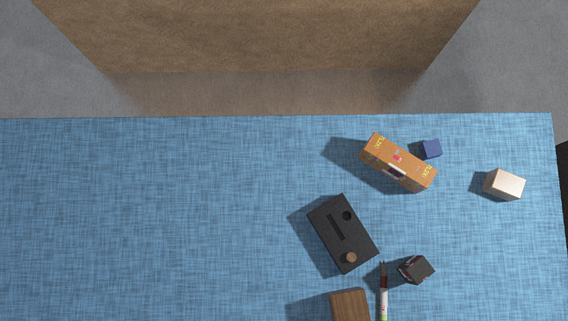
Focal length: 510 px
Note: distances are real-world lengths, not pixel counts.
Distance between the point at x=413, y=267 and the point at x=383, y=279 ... 6.3 cm
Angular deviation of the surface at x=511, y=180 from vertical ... 90°
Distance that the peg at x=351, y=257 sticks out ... 1.0 cm
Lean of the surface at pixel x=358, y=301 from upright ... 90°
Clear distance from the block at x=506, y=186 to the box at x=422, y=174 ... 8.6 cm
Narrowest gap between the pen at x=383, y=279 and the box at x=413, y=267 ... 1.5 cm
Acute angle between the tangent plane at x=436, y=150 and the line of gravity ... 89°
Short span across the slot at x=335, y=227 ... 0.7 cm
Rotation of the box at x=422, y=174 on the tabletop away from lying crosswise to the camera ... 33°
